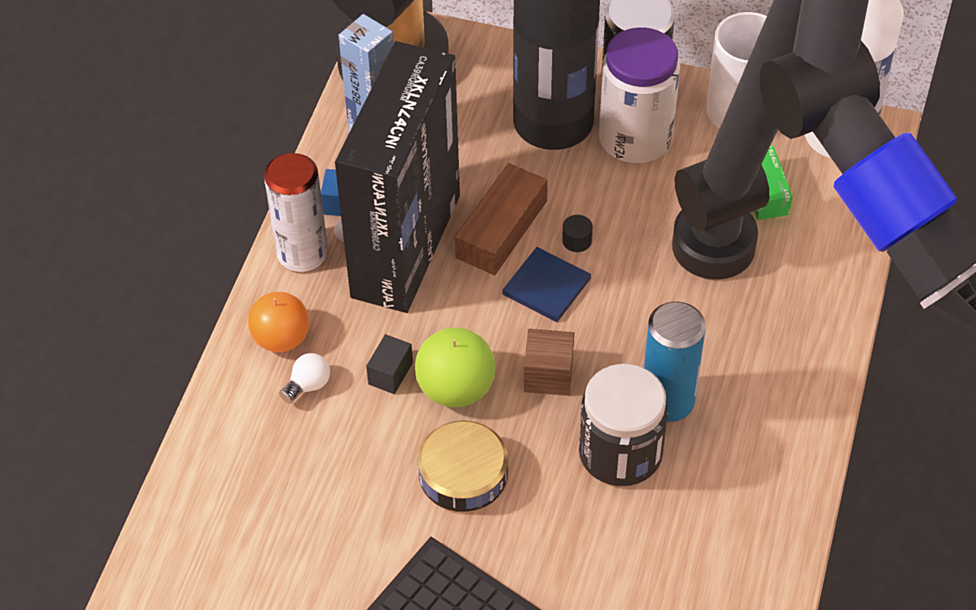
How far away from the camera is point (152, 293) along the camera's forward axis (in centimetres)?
304.4

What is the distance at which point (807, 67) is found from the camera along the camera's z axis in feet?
4.871

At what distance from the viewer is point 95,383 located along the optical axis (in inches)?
115.90

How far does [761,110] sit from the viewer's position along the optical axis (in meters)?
1.703

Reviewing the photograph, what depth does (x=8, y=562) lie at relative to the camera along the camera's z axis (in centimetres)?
276.2

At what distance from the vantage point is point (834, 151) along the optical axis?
1.501 metres

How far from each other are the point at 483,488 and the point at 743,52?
602 millimetres

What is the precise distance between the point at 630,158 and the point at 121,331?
48.42 inches

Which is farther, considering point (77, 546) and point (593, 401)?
point (77, 546)

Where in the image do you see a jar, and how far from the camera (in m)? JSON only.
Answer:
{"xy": [639, 94], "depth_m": 1.948}

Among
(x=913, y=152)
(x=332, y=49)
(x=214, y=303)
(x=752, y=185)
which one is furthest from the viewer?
(x=332, y=49)

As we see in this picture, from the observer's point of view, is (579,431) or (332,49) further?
(332,49)

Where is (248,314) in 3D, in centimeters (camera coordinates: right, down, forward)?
(-23.6, 0.9, 188.4)

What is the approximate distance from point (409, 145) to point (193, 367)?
126.8 cm

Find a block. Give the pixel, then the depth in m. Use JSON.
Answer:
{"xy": [390, 364], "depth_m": 1.851}

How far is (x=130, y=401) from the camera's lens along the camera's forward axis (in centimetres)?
292.3

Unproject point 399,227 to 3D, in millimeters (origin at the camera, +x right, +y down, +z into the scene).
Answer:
(-85, -74, 1815)

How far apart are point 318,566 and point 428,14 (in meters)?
0.680

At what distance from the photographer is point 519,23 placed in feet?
6.328
